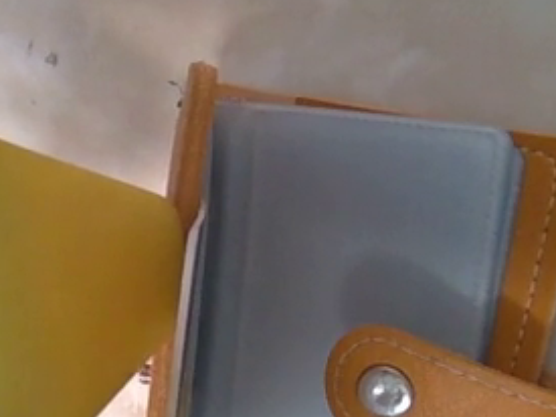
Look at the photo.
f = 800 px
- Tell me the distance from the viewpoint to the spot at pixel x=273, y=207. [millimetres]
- 163 mm
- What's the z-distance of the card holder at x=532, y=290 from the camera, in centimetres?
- 14.6 cm
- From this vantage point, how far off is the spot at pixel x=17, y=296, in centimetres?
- 7.3 cm
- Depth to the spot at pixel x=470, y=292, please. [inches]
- 5.8 in
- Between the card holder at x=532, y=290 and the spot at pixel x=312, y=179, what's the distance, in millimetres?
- 45 mm
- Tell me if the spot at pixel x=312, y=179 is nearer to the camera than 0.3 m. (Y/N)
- Y
